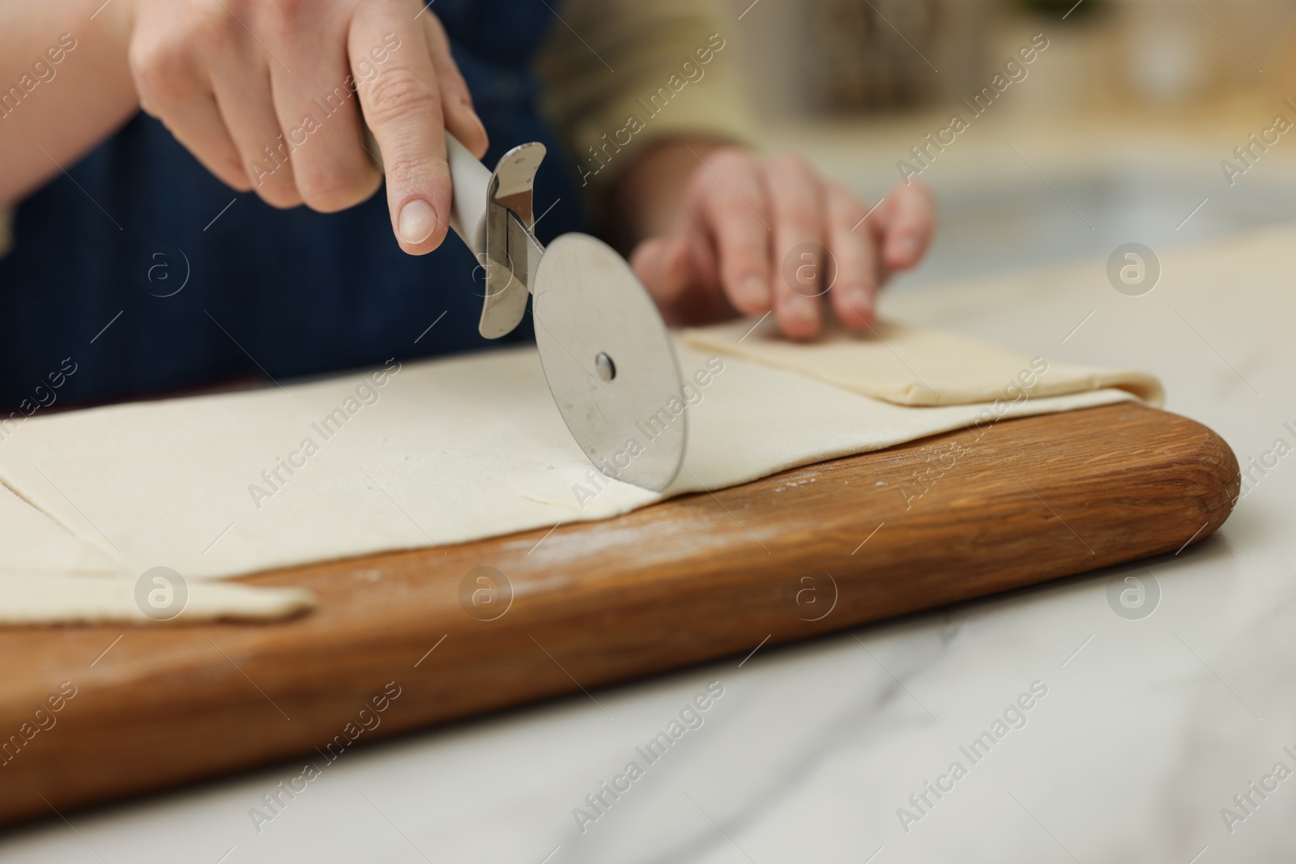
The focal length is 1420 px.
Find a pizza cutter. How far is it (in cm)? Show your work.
Position in the image: (576, 321)
Opposite edges: (451, 135), (674, 477)
Apparent span = √((674 - 451)² + (477 - 135)²) = 408 px
Real span ≈ 11.0 cm
Distance = focal length · real span / apparent span = 1420 · 11.0 / 408 = 38.3 cm
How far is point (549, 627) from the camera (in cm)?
34.8
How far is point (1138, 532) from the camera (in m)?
0.390
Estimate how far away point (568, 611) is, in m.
0.349
